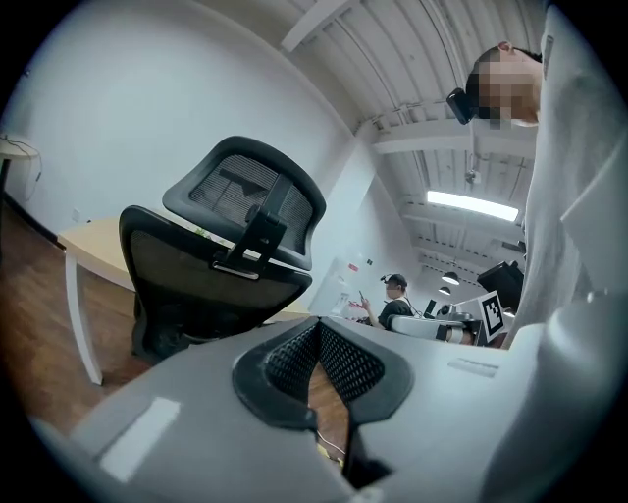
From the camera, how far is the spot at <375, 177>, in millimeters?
about 2145 millimeters

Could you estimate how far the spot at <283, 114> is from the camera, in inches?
about 44.2 inches

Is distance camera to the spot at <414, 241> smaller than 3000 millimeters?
no

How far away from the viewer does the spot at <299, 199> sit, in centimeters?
about 33.3 centimeters

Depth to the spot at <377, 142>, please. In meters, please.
about 1.581 meters

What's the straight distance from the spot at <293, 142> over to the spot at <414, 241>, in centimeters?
about 459.2 centimeters

